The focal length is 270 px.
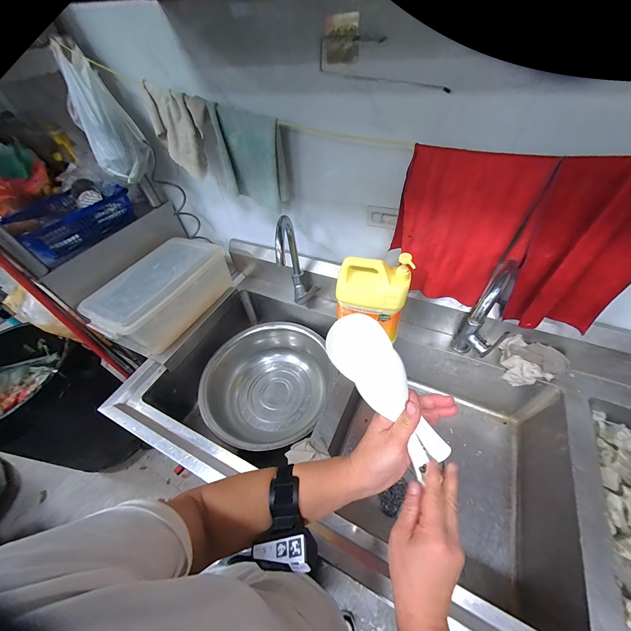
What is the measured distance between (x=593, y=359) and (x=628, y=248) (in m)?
0.372

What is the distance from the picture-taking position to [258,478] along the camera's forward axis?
1.125 feet

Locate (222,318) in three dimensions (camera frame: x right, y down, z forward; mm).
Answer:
(-359, 10, 1025)

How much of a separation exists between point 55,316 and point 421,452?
1.211 metres

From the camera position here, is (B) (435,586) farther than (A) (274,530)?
No

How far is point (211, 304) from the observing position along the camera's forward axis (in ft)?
3.265

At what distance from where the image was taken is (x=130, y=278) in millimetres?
886

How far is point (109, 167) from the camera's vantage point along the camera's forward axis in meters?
0.765

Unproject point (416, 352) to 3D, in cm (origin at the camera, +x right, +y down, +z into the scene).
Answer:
(33.5, 12.2, 88.4)

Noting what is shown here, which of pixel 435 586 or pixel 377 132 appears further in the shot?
pixel 377 132

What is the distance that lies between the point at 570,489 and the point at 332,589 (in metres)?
0.975

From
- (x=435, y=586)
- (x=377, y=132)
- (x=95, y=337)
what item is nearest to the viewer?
(x=435, y=586)

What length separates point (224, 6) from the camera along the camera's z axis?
618mm

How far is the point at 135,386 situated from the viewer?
2.678ft

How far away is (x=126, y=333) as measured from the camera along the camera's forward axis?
2.497 feet

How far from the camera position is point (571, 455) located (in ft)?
2.001

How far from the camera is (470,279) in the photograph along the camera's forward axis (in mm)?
663

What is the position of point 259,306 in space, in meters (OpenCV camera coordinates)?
(-0.238, -0.039, 1.123)

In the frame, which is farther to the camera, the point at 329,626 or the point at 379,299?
the point at 379,299

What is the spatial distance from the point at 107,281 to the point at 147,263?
0.143 meters

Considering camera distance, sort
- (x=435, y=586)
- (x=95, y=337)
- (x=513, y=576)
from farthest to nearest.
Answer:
(x=95, y=337), (x=513, y=576), (x=435, y=586)

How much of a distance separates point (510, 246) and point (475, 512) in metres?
0.711

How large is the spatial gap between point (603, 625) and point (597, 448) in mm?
345
